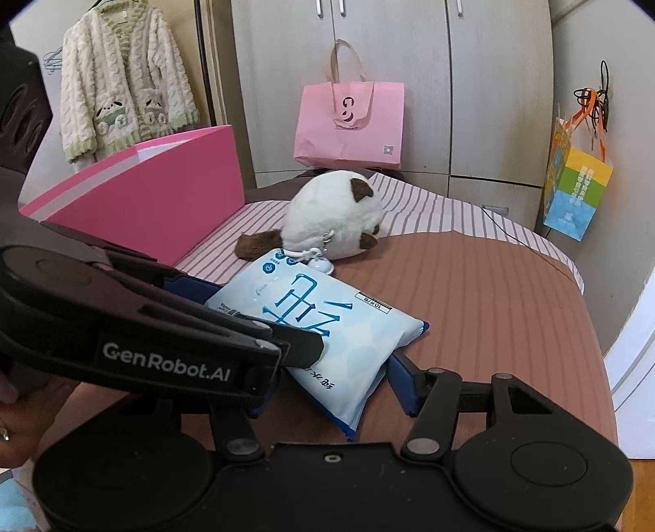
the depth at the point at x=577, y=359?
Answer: 152 mm
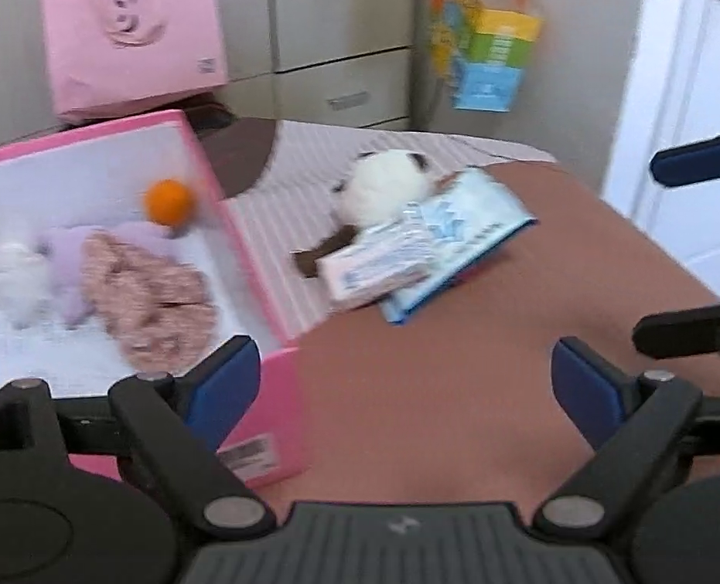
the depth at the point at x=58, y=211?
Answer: 443 mm
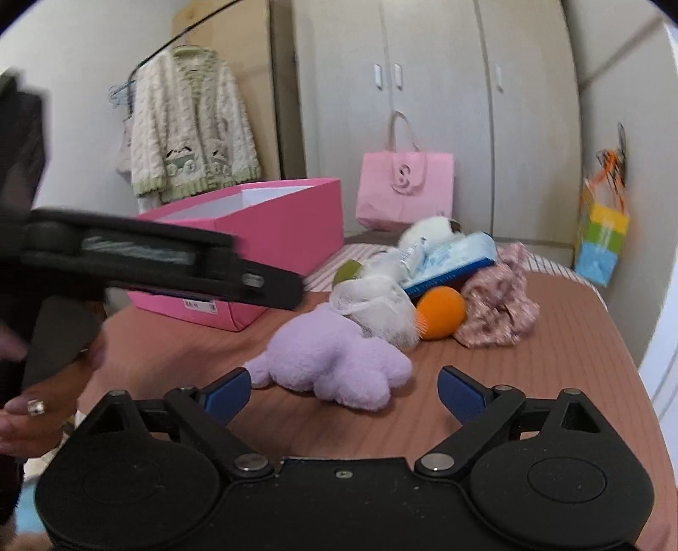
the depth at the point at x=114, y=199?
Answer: 1272 mm
